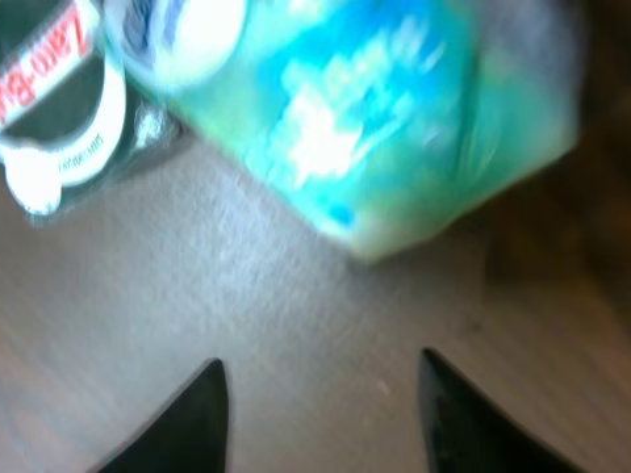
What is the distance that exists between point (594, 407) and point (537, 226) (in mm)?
56

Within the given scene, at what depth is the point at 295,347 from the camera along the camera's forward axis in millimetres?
140

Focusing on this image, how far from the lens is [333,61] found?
0.064 meters

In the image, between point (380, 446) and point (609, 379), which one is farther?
point (380, 446)

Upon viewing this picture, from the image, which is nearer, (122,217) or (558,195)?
(558,195)

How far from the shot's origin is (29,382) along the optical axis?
0.643 ft

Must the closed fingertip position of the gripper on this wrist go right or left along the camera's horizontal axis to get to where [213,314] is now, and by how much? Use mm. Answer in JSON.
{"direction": "left", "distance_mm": 34}

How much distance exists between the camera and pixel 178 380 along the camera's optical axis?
0.163m

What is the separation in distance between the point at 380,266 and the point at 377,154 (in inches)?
2.24

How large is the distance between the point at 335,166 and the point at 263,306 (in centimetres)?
7.7

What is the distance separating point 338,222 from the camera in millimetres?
80

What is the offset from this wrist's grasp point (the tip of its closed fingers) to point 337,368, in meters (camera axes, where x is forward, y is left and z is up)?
(0.043, -0.008, -0.008)

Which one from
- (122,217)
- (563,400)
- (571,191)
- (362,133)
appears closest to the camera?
(362,133)

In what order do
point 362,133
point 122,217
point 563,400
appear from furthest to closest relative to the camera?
point 122,217
point 563,400
point 362,133

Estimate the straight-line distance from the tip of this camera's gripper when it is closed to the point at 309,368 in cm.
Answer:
4.8

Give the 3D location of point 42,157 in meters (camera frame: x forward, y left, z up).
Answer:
(0.109, 0.071, 0.021)

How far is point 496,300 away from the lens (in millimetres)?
114

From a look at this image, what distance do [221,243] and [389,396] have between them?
0.072 meters

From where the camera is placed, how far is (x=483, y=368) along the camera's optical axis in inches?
4.83

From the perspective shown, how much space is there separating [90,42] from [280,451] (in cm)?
14.7

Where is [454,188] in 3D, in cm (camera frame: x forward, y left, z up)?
(6.7, -2.2, 0.8)

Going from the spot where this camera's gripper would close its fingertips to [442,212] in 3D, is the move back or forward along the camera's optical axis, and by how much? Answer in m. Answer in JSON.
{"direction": "back", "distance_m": 0.024}

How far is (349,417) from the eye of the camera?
0.474 feet

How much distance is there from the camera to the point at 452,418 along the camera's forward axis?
0.070 meters

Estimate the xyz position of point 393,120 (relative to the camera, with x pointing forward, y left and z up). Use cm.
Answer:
(6.4, -1.2, 1.7)
